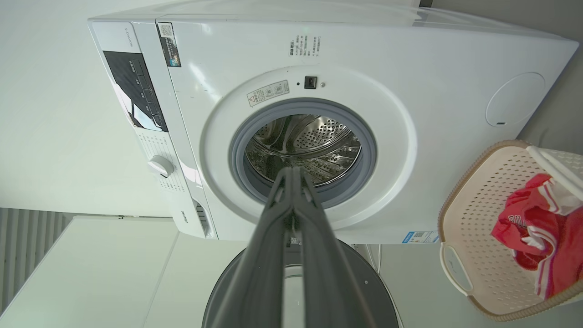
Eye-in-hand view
[INFO] camera-to-pixel 461,120 distance (cm): 43.9
[INFO] range to pixel 406,85 (cm): 39.2
[INFO] pixel 258,46 distance to camera (cm): 35.2
[INFO] nearer of pixel 76,203 and pixel 527,101: pixel 527,101
[INFO] pixel 76,203 to pixel 437,161 dist (cm): 212.0
